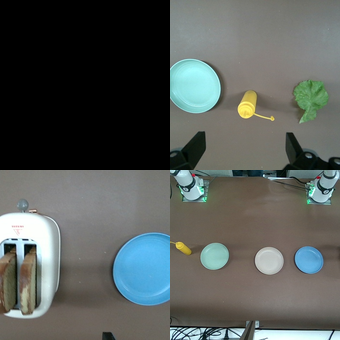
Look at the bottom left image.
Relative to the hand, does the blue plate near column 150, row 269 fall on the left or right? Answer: right
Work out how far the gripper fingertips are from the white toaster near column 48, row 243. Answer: approx. 23.2 cm
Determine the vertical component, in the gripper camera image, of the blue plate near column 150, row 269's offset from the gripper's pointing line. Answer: up 1.9 cm
